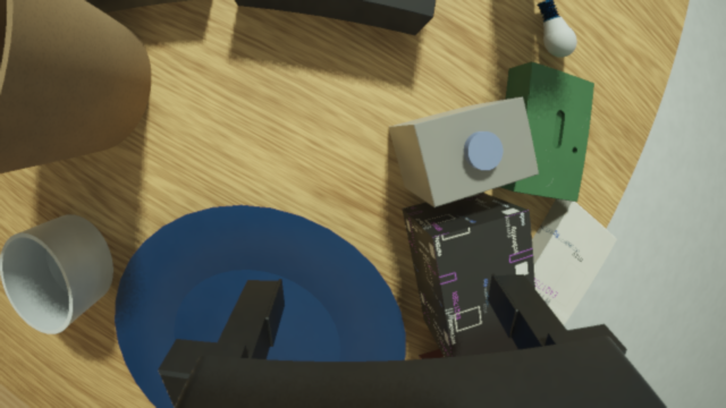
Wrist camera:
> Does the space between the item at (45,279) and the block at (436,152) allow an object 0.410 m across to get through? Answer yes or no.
no
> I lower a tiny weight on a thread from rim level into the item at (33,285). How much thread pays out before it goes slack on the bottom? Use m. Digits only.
0.062
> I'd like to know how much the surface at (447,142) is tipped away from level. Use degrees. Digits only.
0
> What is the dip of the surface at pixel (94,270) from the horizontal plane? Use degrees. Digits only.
90
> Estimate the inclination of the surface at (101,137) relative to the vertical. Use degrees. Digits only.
3
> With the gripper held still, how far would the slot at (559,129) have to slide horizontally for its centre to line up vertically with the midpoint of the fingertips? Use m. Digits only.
0.166
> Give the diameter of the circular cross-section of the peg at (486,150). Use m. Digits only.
0.022
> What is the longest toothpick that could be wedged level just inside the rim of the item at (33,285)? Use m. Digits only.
0.077
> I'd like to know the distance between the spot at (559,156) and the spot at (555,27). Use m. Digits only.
0.107
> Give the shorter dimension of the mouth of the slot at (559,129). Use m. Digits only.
0.009
